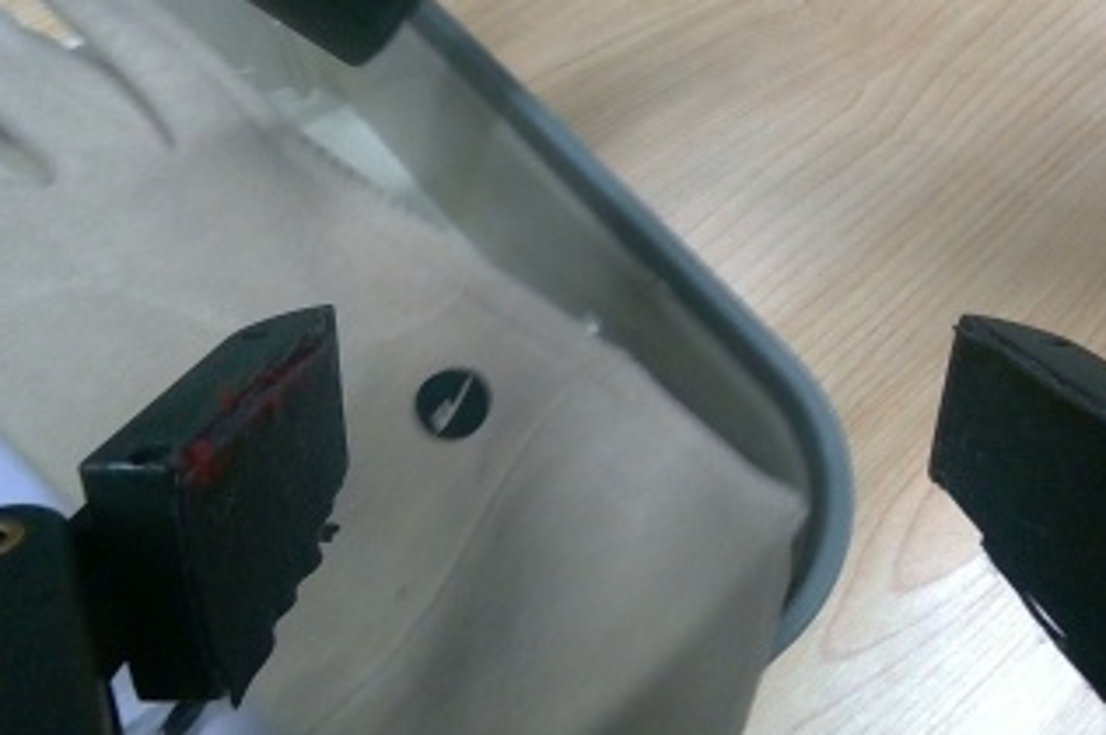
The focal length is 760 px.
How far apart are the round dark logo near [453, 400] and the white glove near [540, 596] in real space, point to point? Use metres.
~0.042 m
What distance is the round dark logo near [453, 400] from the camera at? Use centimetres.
~14.1 cm
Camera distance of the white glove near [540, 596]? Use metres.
~0.113 m
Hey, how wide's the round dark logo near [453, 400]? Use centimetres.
~1.3 cm
